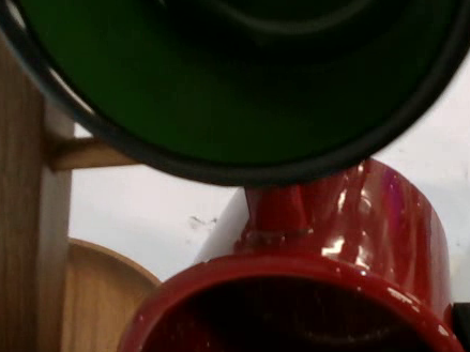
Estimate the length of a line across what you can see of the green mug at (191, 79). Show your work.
Physical size ≈ 7.9 cm
Endpoints: (35, 79), (449, 79)
Apparent size = 449 - 35 = 414 px
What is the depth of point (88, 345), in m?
0.292
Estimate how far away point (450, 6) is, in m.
0.116
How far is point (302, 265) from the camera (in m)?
0.129
